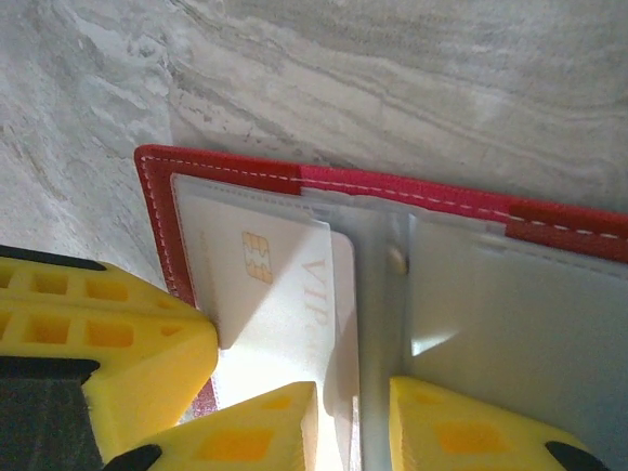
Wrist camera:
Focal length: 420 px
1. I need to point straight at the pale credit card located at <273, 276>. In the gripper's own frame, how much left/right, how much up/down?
Left 0.018 meters / up 0.022 meters.
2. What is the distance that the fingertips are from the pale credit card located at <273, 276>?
Approximately 0.033 meters.
